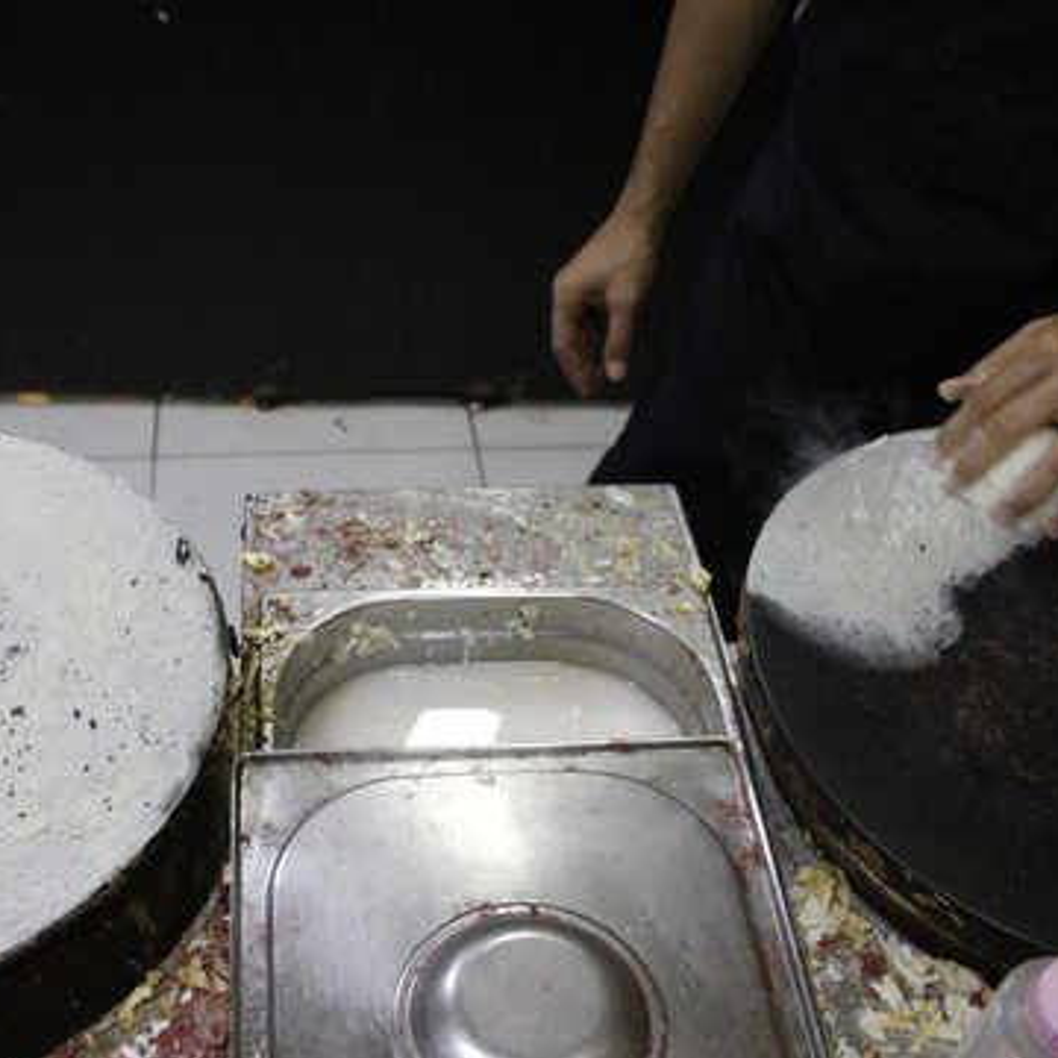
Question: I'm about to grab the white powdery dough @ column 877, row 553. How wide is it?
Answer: That'd be about 17.2 cm.

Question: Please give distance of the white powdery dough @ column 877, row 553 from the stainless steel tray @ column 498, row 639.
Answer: It comes to 24.2 cm.

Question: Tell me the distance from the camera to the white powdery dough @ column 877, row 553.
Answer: 96.1 cm from the camera.

